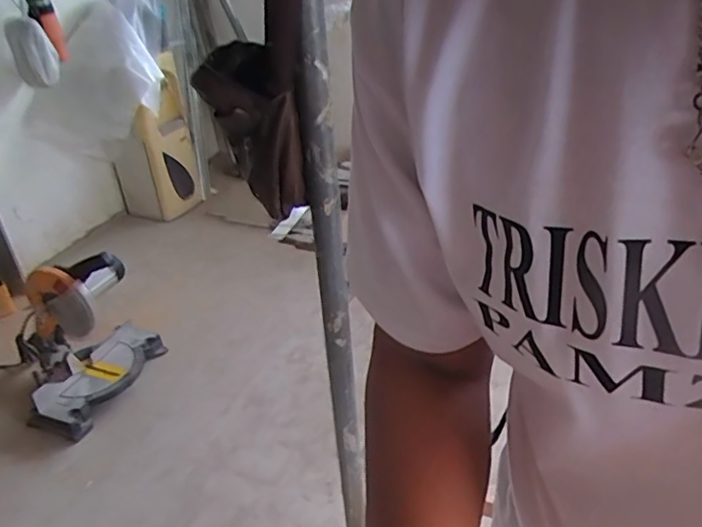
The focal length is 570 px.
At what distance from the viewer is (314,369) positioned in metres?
1.966

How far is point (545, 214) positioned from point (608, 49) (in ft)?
0.212

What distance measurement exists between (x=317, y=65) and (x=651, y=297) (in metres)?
0.556

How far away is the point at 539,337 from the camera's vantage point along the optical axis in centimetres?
25.5

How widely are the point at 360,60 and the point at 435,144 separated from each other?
66mm

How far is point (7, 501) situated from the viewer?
1.574 metres

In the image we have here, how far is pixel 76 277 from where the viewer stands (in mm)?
1721

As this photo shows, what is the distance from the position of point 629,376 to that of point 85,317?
1.804 m

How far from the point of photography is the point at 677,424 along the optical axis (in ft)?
0.746

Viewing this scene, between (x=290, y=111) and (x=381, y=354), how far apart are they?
0.388 m

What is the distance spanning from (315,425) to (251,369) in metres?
0.387

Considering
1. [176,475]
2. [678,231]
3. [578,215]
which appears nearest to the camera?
[678,231]

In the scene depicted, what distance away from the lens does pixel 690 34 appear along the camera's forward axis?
0.177 m

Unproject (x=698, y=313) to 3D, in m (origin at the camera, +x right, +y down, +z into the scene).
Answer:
(0.125, 0.018, 0.205)

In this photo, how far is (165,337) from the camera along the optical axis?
210.1 cm

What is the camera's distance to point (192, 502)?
1542mm

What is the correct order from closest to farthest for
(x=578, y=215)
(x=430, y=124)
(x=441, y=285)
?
(x=578, y=215), (x=430, y=124), (x=441, y=285)

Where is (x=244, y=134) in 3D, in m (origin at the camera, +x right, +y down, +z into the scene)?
(-0.131, -0.159, 0.709)

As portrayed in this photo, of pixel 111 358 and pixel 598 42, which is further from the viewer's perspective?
pixel 111 358

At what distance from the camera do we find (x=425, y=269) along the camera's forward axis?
331 millimetres

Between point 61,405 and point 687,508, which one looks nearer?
point 687,508

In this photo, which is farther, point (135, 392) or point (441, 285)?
point (135, 392)

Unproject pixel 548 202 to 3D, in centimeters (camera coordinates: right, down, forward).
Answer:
(7.9, -2.5, 22.9)
